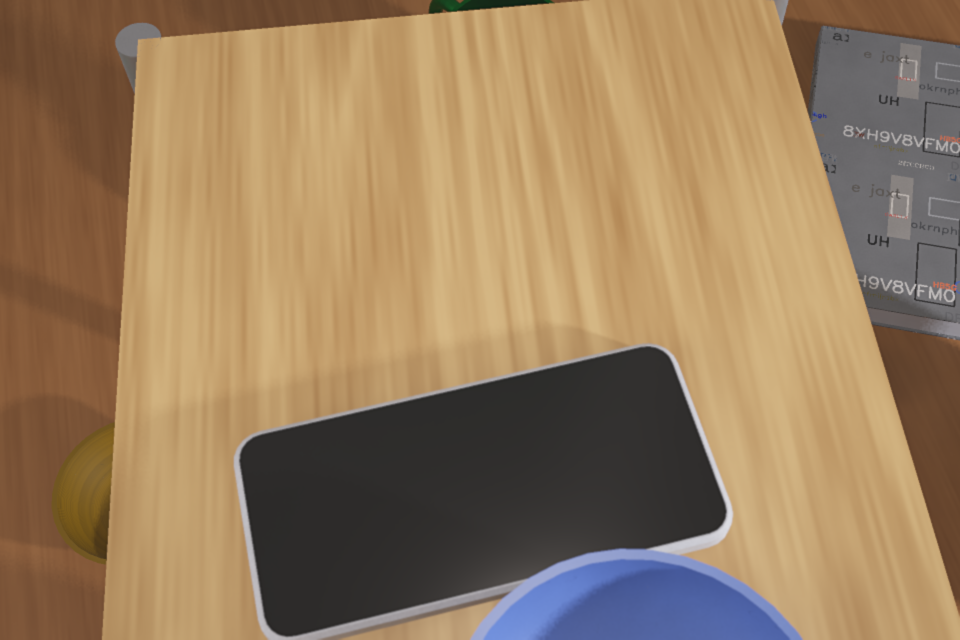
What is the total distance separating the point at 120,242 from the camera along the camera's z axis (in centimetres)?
82.4

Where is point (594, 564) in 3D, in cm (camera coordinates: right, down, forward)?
(3.3, 7.0, 35.1)

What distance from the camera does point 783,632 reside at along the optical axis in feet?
1.113

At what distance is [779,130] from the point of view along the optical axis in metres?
0.468

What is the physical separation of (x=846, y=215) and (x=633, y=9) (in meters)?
0.350

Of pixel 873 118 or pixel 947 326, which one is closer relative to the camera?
pixel 947 326

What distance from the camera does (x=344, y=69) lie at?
48.8 cm

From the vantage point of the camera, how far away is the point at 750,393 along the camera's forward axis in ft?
1.349

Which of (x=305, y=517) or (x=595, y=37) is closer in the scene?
(x=305, y=517)

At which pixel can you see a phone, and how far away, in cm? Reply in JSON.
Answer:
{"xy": [472, 492], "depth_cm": 38.6}

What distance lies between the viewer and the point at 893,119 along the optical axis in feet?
2.748

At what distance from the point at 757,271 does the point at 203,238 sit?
200mm

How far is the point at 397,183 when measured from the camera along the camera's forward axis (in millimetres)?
459

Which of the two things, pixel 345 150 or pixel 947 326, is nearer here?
pixel 345 150

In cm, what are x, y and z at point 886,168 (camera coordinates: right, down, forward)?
(27.0, -10.1, 81.7)

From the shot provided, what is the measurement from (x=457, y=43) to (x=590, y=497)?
8.03 inches

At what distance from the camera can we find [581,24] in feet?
1.632

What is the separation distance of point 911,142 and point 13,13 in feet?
2.176
